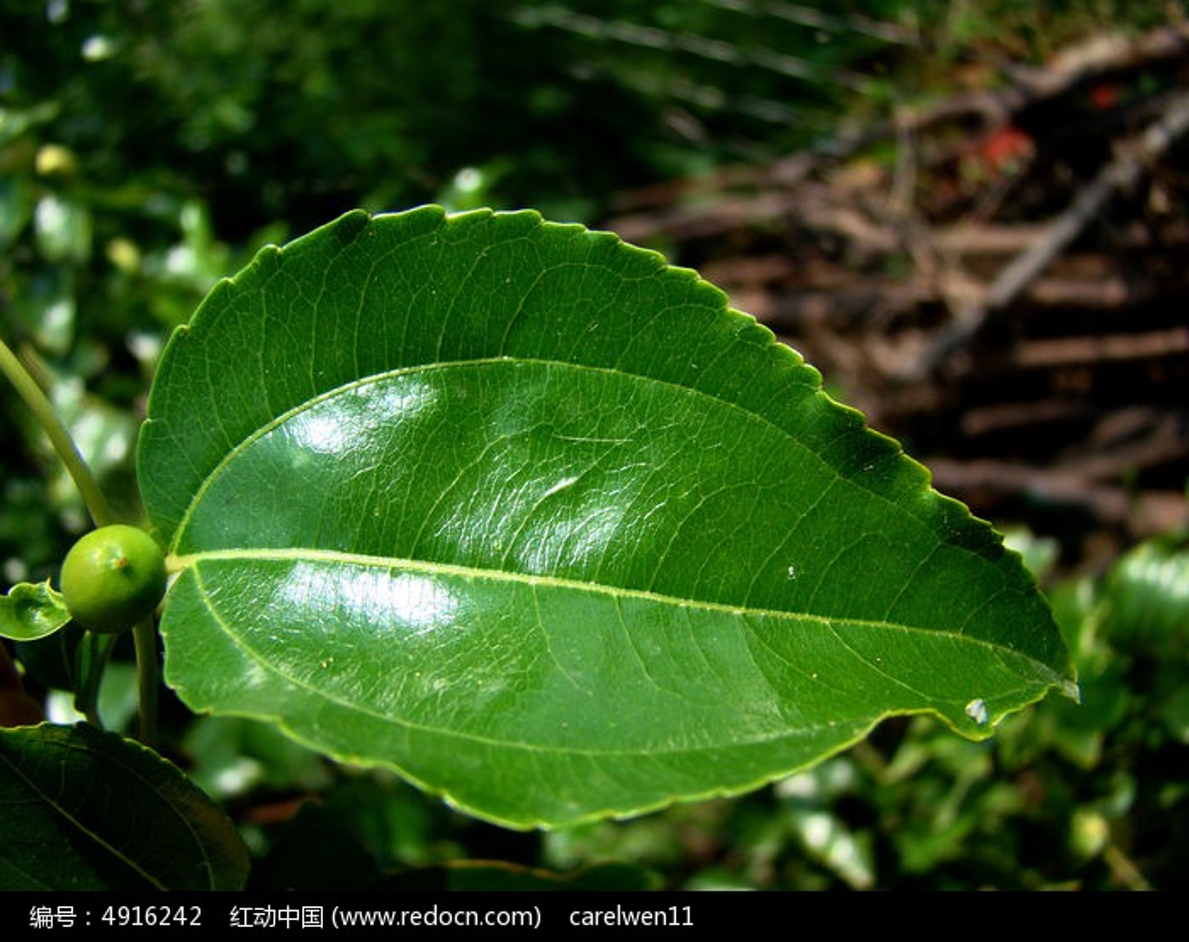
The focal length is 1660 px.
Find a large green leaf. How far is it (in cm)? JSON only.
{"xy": [554, 527], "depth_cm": 10.1}
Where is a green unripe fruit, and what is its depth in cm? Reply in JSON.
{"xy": [112, 577], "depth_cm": 9.6}
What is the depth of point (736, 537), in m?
0.10
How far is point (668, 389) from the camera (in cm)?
10.2
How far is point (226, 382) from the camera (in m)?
0.10
